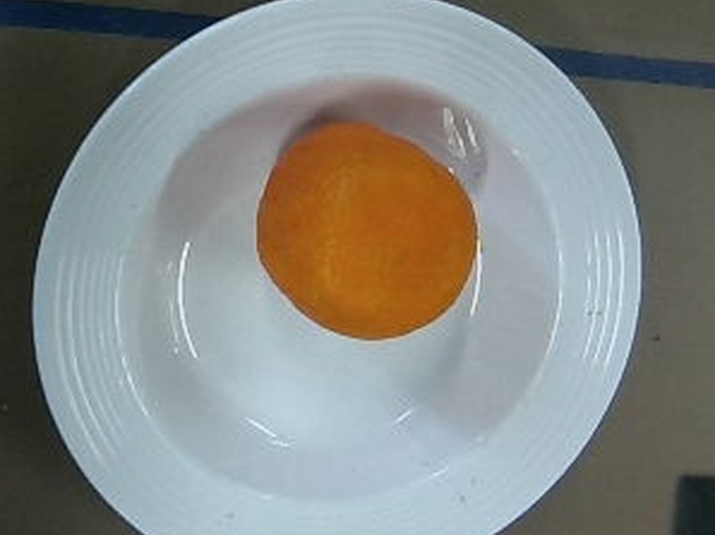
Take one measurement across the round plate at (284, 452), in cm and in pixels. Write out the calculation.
Actual span: about 22.2 cm
Edges: (37, 289), (639, 289)
Span in pixels = 639 - 37 = 602 px
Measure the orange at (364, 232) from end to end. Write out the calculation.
Actual span: about 7.3 cm
Edges: (266, 183), (463, 282)
Span in pixels = sqrt((463 - 266)^2 + (282 - 183)^2) = 220 px
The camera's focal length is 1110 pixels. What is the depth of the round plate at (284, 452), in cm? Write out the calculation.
Depth = focal length * actual span / span in pixels = 1110 * 22.2 / 602 = 40.9 cm
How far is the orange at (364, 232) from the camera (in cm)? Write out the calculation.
Depth = focal length * actual span / span in pixels = 1110 * 7.3 / 220 = 36.8 cm
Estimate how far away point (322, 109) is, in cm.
39.2
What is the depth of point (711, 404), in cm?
46.8
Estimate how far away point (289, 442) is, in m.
0.42
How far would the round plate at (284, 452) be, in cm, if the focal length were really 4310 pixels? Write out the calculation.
Depth = focal length * actual span / span in pixels = 4310 * 22.2 / 602 = 158.9 cm
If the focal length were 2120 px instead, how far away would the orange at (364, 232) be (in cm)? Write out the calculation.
Depth = focal length * actual span / span in pixels = 2120 * 7.3 / 220 = 70.3 cm
